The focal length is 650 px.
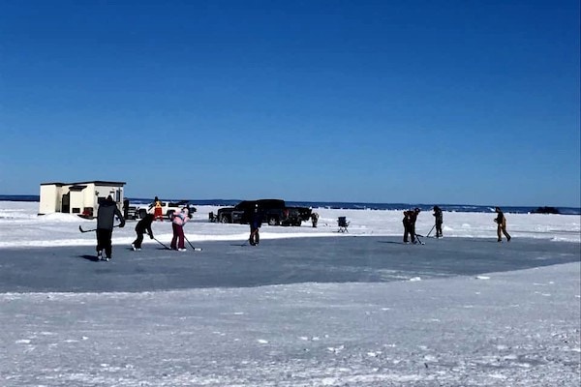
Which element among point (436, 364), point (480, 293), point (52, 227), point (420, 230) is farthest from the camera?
point (420, 230)

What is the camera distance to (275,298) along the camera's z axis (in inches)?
417

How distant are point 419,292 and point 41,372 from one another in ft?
25.3

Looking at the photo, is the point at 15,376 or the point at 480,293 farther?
the point at 480,293

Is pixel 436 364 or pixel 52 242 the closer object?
pixel 436 364

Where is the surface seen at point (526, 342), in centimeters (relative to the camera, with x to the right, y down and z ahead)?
(274, 172, 751)

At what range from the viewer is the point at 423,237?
109 feet

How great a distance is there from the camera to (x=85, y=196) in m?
44.8

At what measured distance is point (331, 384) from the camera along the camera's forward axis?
548 cm

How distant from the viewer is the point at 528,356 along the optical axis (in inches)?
266

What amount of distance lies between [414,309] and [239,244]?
15764 mm

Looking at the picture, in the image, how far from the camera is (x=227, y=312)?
902cm

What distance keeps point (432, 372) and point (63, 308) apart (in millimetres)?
5426

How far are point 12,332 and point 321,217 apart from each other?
66.2 metres

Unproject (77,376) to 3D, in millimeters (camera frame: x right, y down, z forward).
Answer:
(-1787, 1543, 5441)

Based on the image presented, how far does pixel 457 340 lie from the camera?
7578mm

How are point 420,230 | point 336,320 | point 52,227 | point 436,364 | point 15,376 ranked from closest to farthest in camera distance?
point 15,376
point 436,364
point 336,320
point 52,227
point 420,230

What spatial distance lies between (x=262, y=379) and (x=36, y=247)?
17708 mm

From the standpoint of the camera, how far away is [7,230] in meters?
28.1

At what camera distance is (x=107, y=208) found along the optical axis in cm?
1638

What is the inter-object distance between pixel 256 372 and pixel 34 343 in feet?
8.13

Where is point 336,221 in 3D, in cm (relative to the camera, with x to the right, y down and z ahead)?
(428, 257, 6028)
